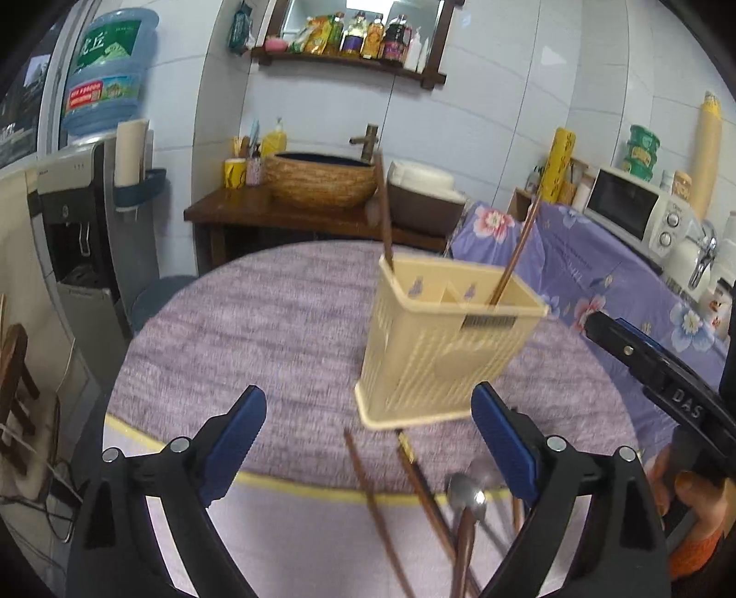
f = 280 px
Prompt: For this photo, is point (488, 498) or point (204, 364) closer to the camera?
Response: point (488, 498)

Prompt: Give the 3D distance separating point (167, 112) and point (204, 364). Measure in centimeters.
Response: approx. 80.1 cm

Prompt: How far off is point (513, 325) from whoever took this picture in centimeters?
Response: approx. 20.8 cm

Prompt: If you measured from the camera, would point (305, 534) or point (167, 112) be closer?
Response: point (305, 534)

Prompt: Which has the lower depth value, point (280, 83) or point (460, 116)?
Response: point (280, 83)

